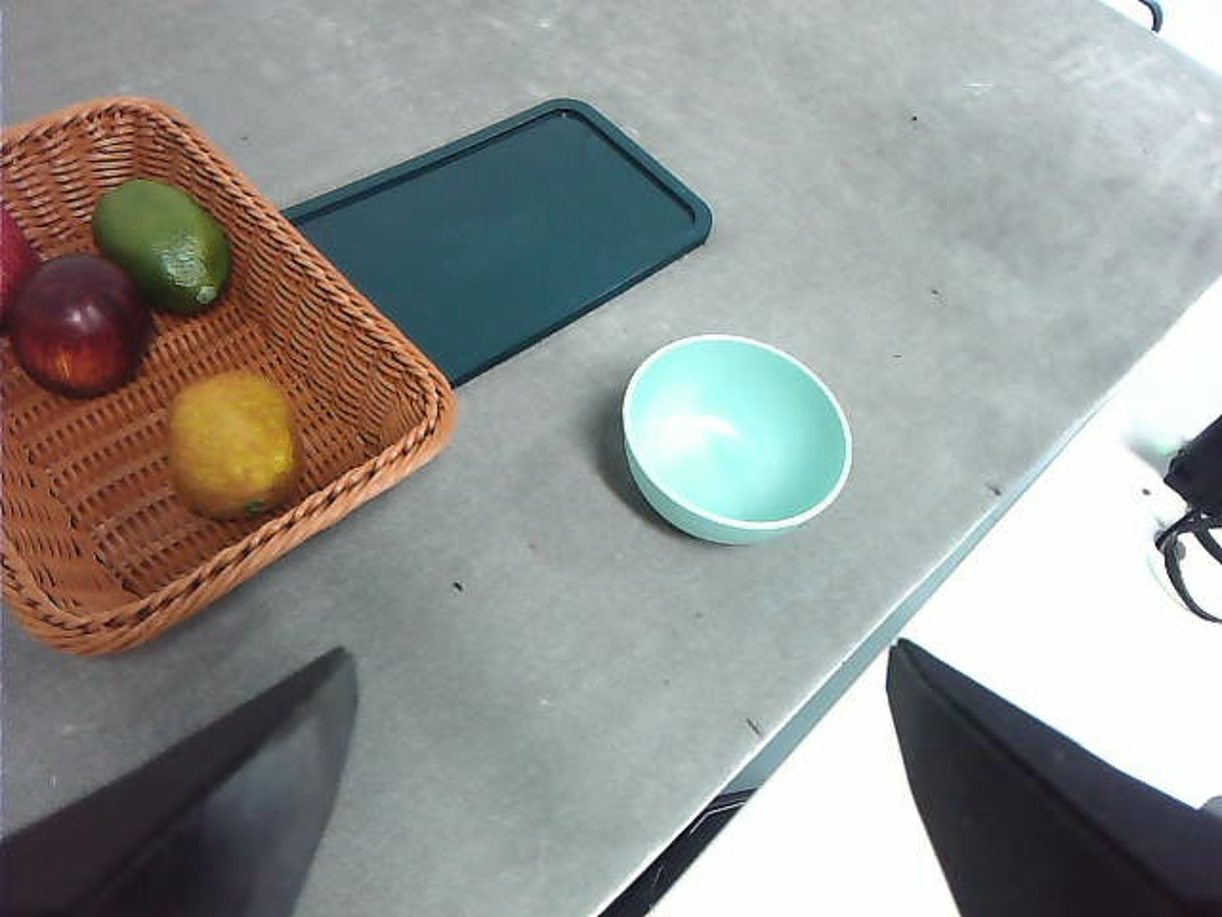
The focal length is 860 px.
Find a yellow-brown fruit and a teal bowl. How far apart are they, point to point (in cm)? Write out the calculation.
Yellow-brown fruit: pixel (163, 245), depth ≈ 43.4 cm
Teal bowl: pixel (739, 436), depth ≈ 49.7 cm
Difference across the image ≈ 31.0 cm
Depth difference = 49.7 − 43.4 = 6.3 cm
Distance = √(difference across the image² + depth difference²) = √(31.0² + 6.3²) = 31.6 cm
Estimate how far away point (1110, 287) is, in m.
0.64
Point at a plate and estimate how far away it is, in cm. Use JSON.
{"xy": [501, 230], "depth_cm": 56.3}
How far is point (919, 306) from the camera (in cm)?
59.6
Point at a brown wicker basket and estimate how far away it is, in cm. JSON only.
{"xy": [365, 325], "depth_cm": 42.2}
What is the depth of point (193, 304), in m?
0.45
